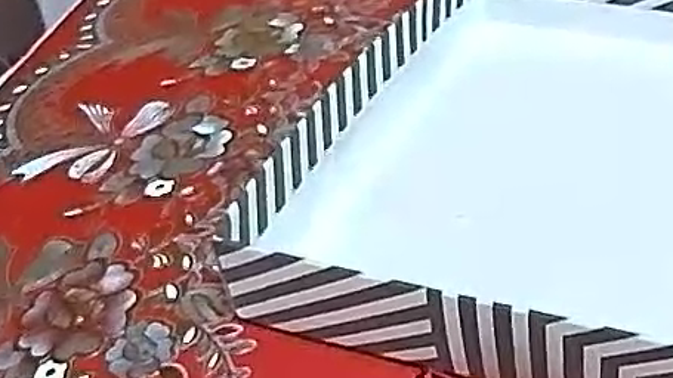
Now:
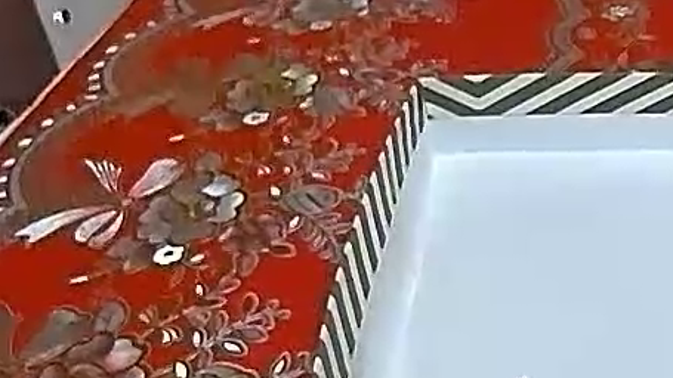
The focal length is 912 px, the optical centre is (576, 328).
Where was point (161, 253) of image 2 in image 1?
[153, 186]
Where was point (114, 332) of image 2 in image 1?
[107, 259]
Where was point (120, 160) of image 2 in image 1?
[112, 103]
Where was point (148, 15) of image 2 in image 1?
out of view
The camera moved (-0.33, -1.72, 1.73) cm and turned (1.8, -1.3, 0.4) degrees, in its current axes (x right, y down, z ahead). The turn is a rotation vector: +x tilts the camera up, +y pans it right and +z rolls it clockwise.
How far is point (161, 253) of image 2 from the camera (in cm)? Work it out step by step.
Match in image 1: (153, 186)
Lens distortion: too large to triangulate
Estimated depth ≈ 33.9 cm
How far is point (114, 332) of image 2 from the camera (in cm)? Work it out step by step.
Match in image 1: (107, 259)
Lens distortion: too large to triangulate
Estimated depth ≈ 30.7 cm
